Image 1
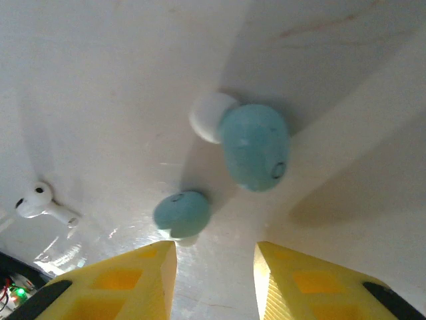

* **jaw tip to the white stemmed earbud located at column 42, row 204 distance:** 0.102 m
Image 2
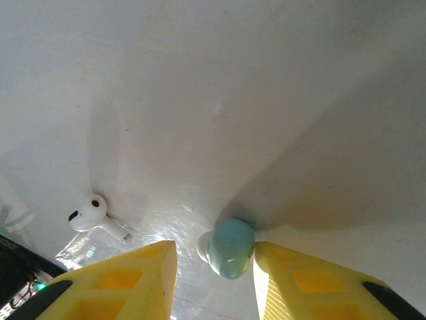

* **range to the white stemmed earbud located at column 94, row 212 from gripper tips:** 0.068 m
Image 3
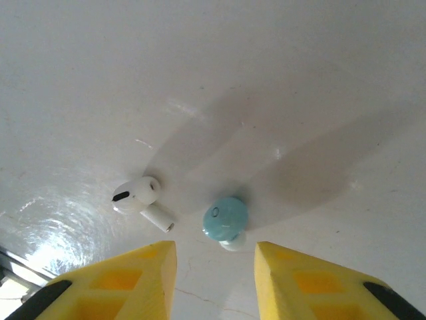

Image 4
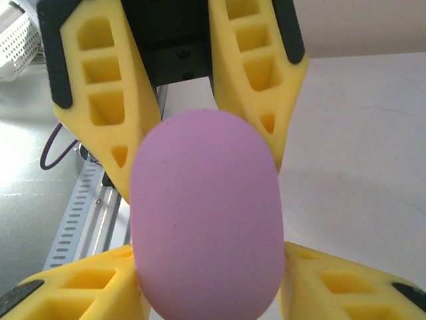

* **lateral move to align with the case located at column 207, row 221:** left by 0.002 m
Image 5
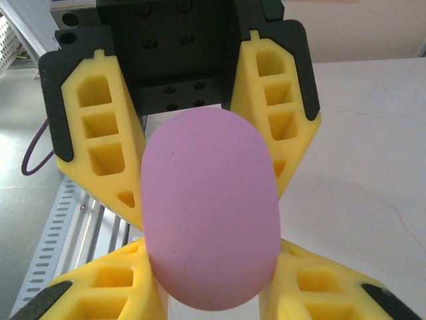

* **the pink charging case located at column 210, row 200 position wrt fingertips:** left by 0.002 m / up by 0.029 m / back by 0.008 m
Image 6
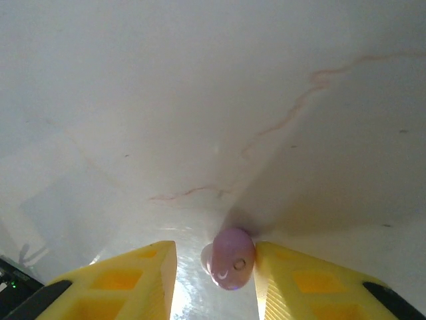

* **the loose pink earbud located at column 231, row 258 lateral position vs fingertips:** right by 0.005 m
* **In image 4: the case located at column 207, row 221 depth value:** 0.064 m
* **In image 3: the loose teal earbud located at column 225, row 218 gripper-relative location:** right by 0.004 m / up by 0.003 m / forward by 0.016 m
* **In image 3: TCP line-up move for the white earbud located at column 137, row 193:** left by 0.035 m / up by 0.007 m
